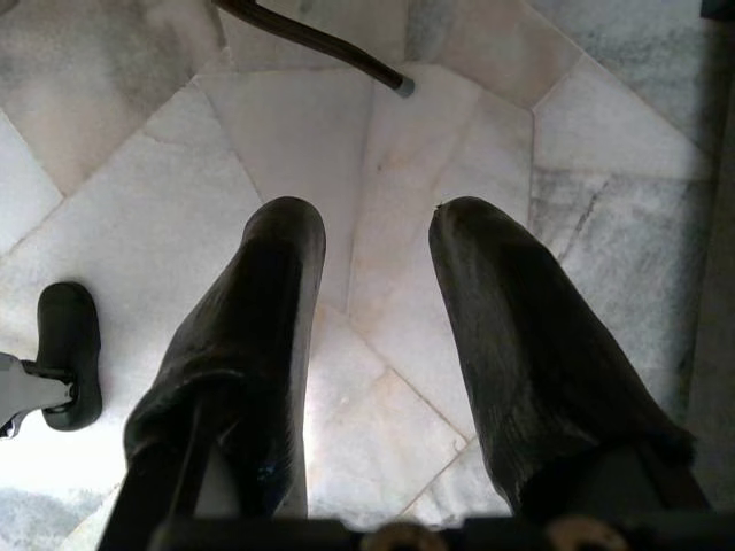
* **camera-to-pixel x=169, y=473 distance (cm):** 7
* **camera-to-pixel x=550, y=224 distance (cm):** 69
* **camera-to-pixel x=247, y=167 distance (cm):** 65
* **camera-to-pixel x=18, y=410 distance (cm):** 50
